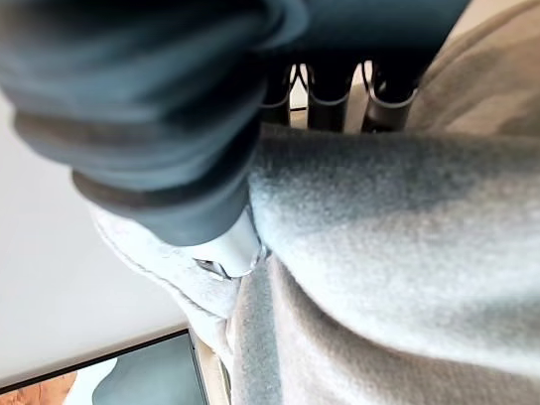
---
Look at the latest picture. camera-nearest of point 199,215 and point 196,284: Point 199,215.
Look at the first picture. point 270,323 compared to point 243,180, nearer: Point 243,180.
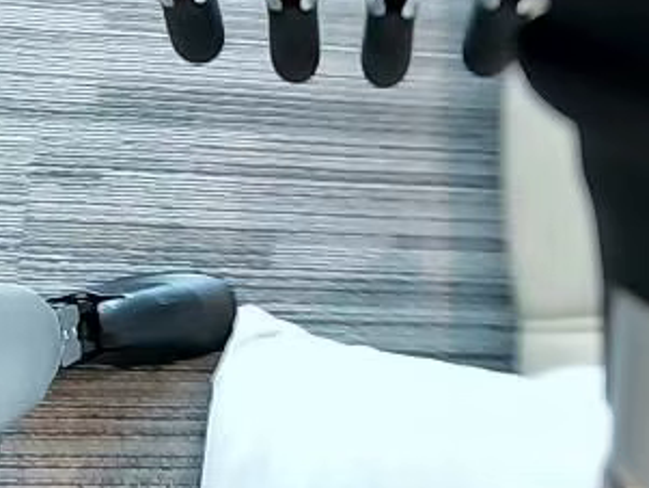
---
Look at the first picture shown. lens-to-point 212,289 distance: 13.1 centimeters.
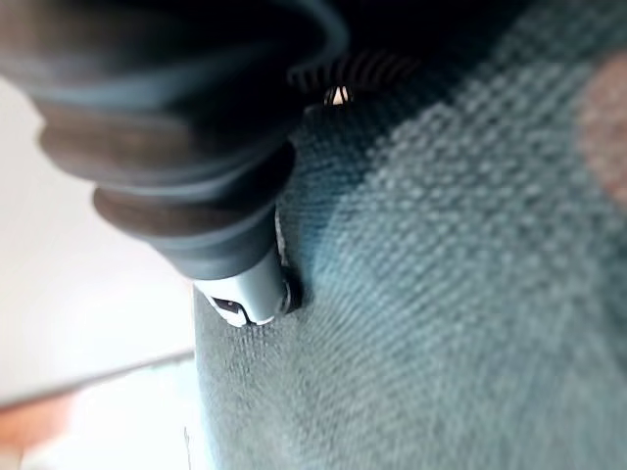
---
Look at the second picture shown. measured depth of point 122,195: 59.8 centimeters.
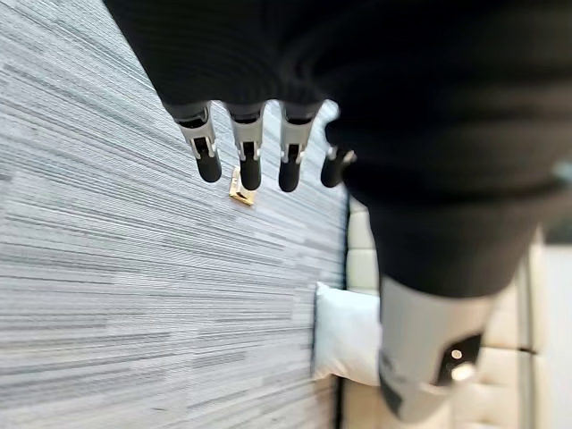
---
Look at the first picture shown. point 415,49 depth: 8.5 centimeters.
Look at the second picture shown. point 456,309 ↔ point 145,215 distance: 28.4 centimeters.
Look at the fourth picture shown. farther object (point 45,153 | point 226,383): Point 226,383.
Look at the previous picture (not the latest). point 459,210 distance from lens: 6.5 centimeters.
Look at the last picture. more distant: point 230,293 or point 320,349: Point 320,349.
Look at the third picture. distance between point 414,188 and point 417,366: 4.4 centimeters.
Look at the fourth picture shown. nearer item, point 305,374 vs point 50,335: Point 50,335.
